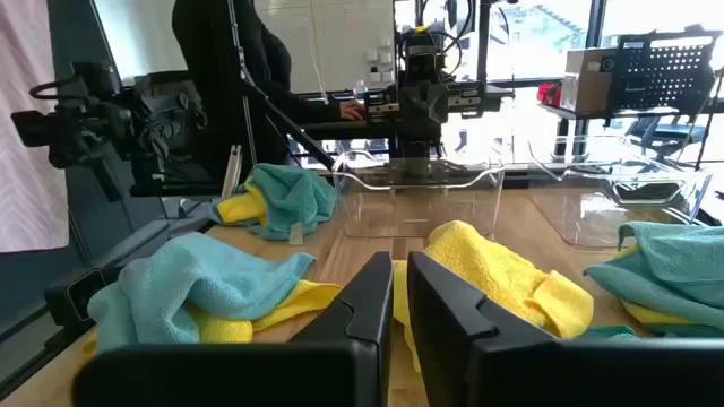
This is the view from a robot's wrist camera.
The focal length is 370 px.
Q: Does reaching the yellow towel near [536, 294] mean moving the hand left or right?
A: right
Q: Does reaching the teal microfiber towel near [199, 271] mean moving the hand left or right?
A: left
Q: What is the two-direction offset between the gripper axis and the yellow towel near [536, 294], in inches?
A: right: 5.0 in, down: 4.7 in
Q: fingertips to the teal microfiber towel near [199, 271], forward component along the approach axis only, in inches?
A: 6.9 in
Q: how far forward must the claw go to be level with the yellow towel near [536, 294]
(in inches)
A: 6.2 in
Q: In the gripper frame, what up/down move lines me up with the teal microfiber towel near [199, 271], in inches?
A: down: 4.2 in
